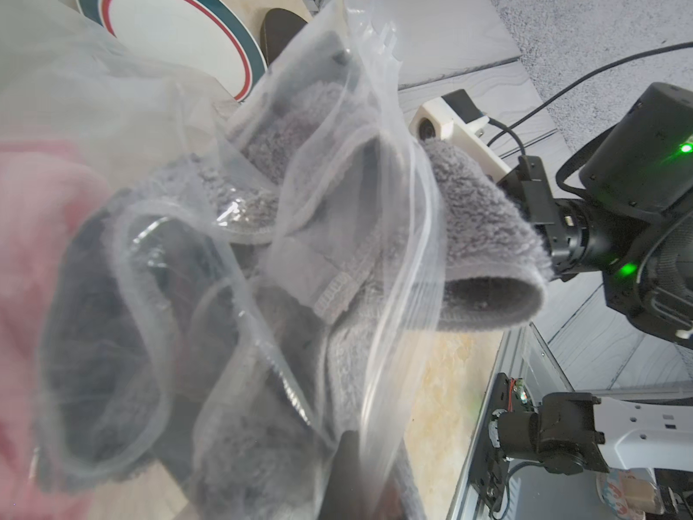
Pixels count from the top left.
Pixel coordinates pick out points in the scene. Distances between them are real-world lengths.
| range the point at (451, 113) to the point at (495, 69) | 37.5 cm |
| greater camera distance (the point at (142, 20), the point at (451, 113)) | the point at (142, 20) |
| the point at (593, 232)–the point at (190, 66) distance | 39.7 cm |
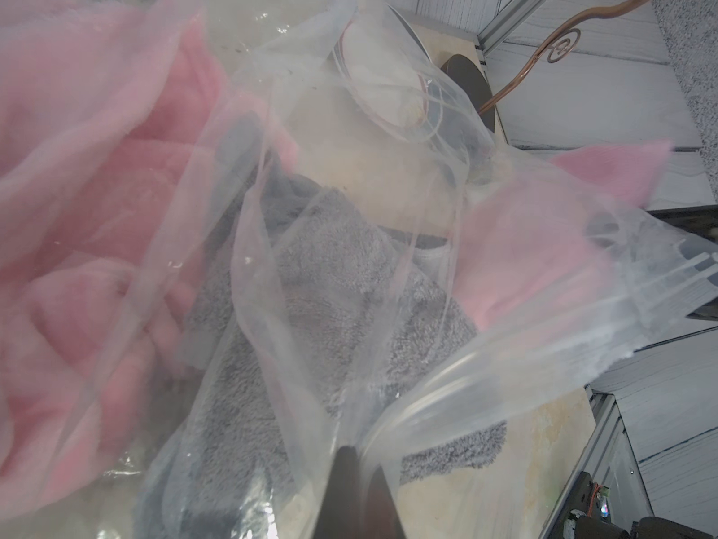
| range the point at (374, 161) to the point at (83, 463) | 33.2 cm |
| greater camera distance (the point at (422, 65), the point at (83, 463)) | the point at (422, 65) |
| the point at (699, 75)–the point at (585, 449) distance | 56.5 cm |
